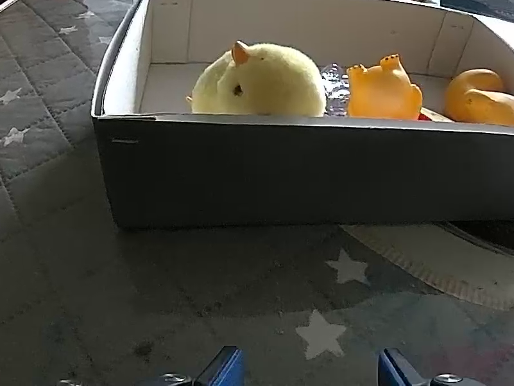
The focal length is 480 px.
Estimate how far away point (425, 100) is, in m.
0.368
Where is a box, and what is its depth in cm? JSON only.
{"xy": [175, 166], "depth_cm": 20.8}
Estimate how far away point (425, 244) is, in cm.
26.0
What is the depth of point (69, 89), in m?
0.336
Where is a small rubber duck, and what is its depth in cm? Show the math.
Position in the image: (382, 91)
Opposite edges: (349, 86), (417, 87)
Size in the image = √((417 - 349)² + (87 - 86)²) = 68 px
True size ≈ 4.0 cm
Depth = focal length · true size / size in the image = 480 · 4.0 / 68 = 28.2 cm
